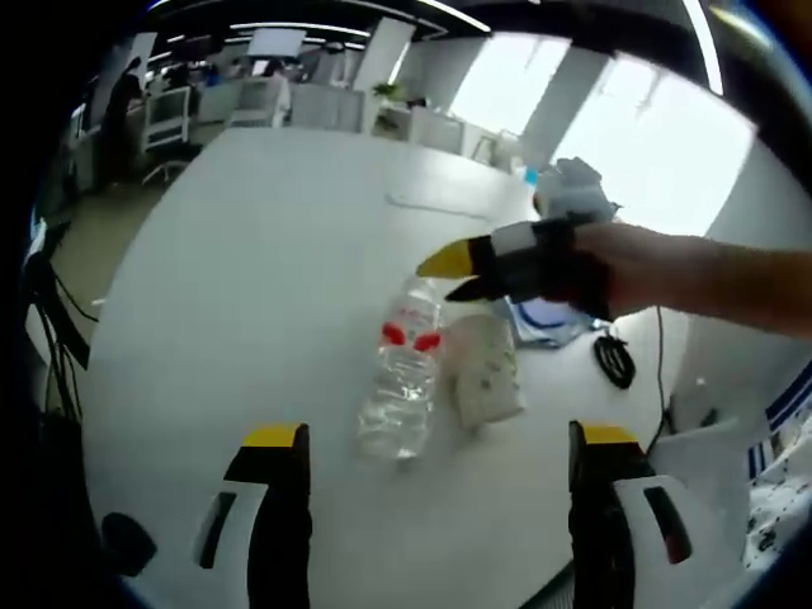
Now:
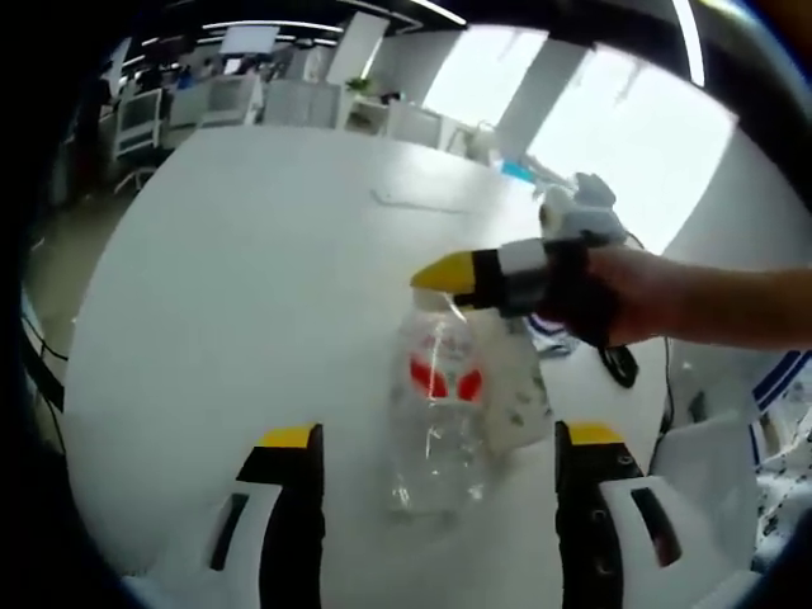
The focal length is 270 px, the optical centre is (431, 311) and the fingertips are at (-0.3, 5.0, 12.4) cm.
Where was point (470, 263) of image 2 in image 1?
[466, 249]
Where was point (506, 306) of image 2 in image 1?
[501, 287]
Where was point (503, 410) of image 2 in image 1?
[470, 379]
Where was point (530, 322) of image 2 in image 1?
[521, 314]
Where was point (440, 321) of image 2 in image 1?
[416, 295]
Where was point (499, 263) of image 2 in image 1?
[492, 247]
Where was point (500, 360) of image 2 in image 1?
[472, 336]
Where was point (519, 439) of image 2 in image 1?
[489, 413]
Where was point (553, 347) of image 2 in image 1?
[542, 339]
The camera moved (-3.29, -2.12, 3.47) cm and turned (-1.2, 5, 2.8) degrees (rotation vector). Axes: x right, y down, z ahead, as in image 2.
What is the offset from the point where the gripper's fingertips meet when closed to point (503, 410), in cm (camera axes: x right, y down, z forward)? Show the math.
Match in image 1: (470, 379)
Lens distortion: small
Corrected for the turn = (470, 379) rotated by (1.2, -5, -2.8) degrees = (449, 371)
Parallax in x = 449 - 503 = -54 px
Pixels from centre = 449 - 431 = 18 px
Depth = (focal length × move right - pixels from centre × move ahead) / parallax = (270 × (-3.29) - 18 × 3.47) / (-54) = (-888.3 - 62.46) / (-54) = -950.76 / (-54) = 17.6 cm
Right of the camera ≈ 5.0 cm
Down from the camera ≈ 7.0 cm
Offset = (right, down, depth) - fingertips = (5.0, 7.0, 17.6) - (-0.3, 5.0, 12.4) = (5.3, 2.0, 5.2) cm
If I closed now, would that point be between the fingertips? no
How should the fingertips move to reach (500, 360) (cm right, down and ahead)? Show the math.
Match in image 1: (472, 336)
Lens distortion: small
Corrected for the turn = (472, 336) rotated by (1.2, -5, -2.8) degrees = (449, 329)
Parallax in x = 449 - 500 = -51 px
Pixels from centre = 449 - 431 = 18 px
Depth = (focal length × move right - pixels from centre × move ahead) / parallax = (270 × (-3.29) - 18 × 3.47) / (-51) = (-888.3 - 62.46) / (-51) = -950.76 / (-51) = 18.6 cm
Right of the camera ≈ 4.9 cm
Down from the camera ≈ 3.5 cm
Offset = (right, down, depth) - fingertips = (4.9, 3.5, 18.6) - (-0.3, 5.0, 12.4) = (5.2, -1.5, 6.2) cm
If I closed now, would that point be between the fingertips? no
